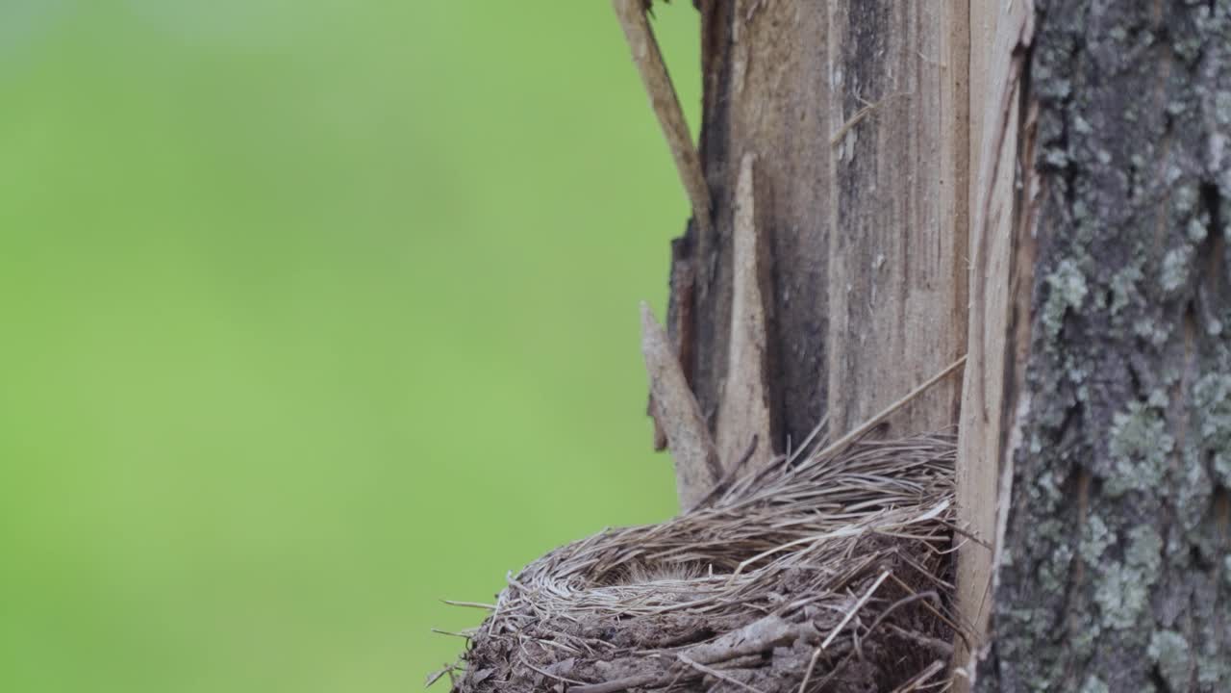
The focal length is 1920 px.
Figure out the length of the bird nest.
13.0 centimeters
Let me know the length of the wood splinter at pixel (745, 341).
9.4 centimeters
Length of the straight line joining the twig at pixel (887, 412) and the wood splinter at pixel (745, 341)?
6.2 centimeters
